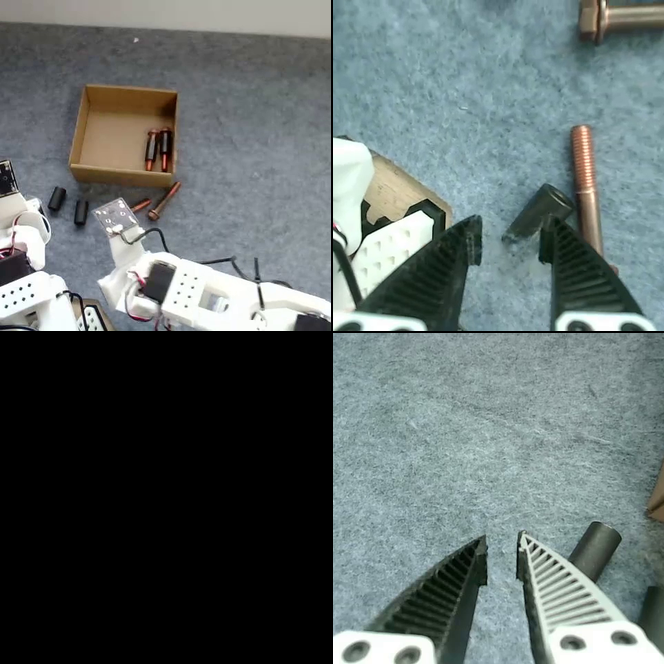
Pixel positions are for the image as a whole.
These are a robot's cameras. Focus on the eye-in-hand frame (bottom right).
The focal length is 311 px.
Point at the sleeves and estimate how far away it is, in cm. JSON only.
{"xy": [595, 549], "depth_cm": 15.5}
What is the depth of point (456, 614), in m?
0.092
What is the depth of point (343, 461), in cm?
20.3
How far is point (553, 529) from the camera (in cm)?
17.5
